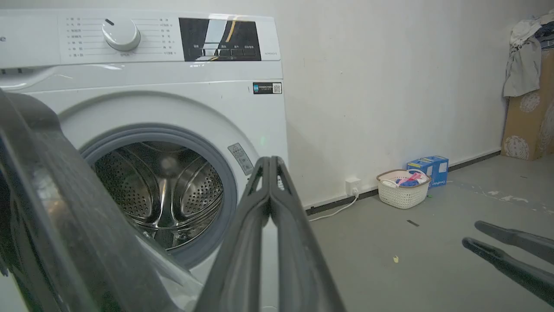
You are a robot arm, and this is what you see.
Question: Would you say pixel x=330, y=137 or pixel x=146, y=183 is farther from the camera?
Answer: pixel x=330, y=137

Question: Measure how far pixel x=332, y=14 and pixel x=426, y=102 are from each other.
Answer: approx. 90 cm

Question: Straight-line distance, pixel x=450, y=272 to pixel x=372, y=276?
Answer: approx. 30 cm

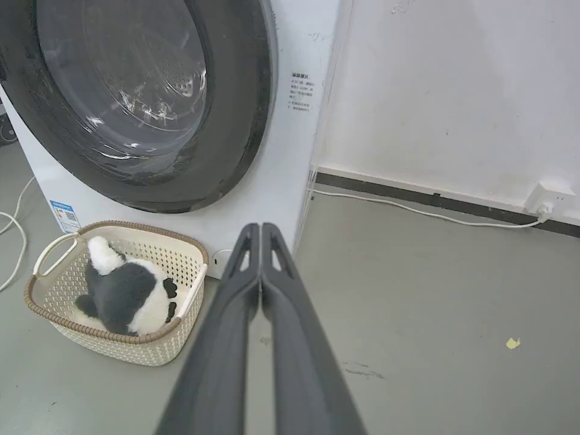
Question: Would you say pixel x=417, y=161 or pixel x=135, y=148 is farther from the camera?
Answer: pixel x=417, y=161

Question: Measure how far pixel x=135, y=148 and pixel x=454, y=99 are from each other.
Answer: approx. 82 cm

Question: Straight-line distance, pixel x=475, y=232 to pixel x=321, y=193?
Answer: approx. 48 cm

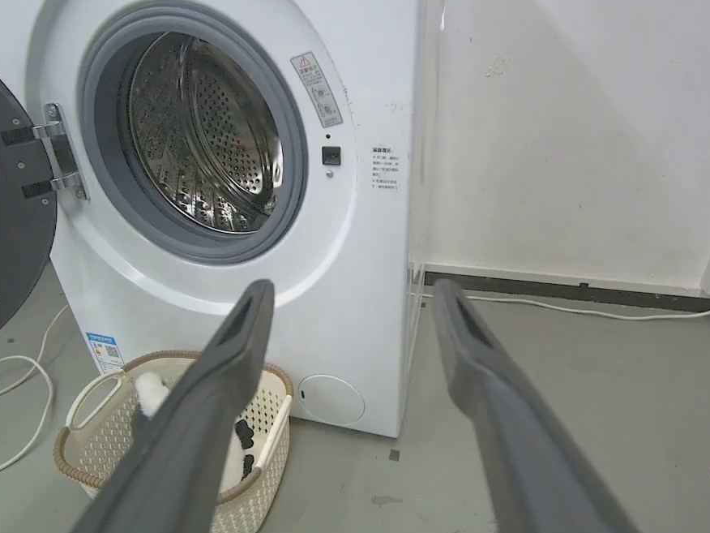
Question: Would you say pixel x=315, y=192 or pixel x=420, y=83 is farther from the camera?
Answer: pixel x=315, y=192

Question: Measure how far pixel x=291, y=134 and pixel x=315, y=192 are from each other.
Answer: approx. 7 cm

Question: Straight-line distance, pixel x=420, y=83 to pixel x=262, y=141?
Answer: approx. 50 cm

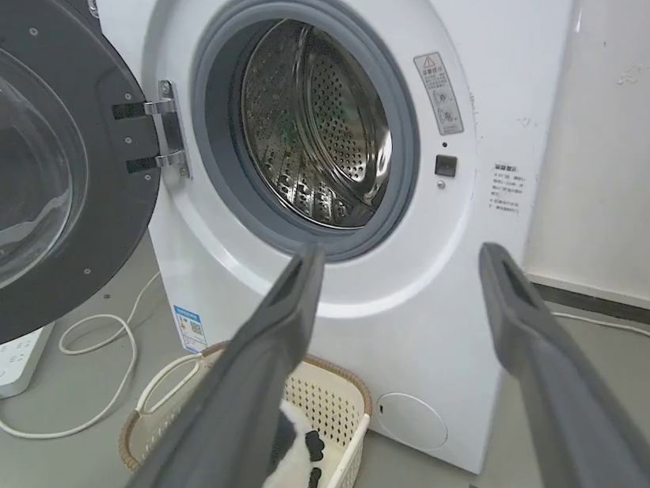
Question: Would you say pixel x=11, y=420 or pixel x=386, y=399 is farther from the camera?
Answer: pixel x=11, y=420

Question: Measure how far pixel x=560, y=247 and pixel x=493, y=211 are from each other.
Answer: approx. 61 cm

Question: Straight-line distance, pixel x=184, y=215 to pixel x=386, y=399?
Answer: approx. 42 cm

